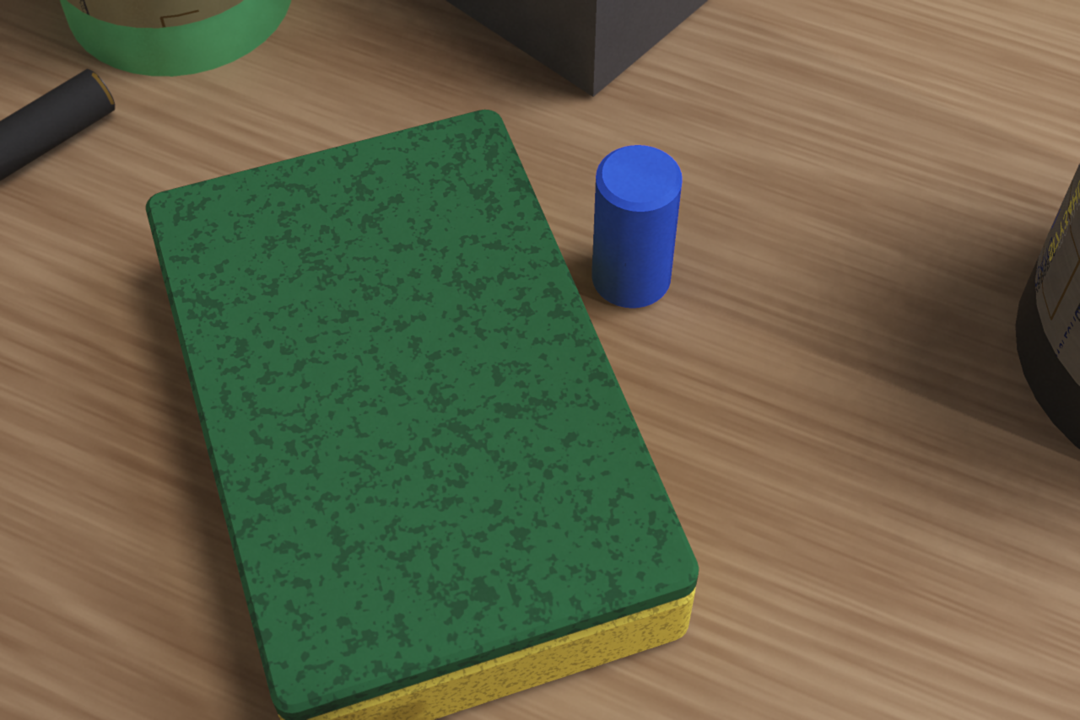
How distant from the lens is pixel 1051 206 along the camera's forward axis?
0.32 m

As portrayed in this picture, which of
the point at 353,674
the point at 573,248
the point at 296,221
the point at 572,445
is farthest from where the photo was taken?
the point at 573,248

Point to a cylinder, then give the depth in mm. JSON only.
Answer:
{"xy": [635, 225], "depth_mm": 283}

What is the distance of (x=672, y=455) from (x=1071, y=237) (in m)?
0.08

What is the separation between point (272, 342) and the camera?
272 mm

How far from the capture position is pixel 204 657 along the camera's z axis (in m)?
0.27

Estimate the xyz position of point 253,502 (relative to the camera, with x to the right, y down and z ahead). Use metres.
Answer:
(-0.048, 0.024, 0.255)

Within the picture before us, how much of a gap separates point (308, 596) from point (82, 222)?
116 millimetres

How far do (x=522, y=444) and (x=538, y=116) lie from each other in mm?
101

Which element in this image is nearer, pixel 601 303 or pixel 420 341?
pixel 420 341

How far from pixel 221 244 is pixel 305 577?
72mm

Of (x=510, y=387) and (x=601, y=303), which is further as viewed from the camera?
(x=601, y=303)

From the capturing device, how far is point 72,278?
31.1 cm

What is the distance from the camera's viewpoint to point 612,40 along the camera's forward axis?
0.33m

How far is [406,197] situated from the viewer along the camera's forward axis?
0.29 m

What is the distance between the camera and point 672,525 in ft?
0.83

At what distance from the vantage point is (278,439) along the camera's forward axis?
0.26m

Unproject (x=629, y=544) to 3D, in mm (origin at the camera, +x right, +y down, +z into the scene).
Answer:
(15, 30, 250)
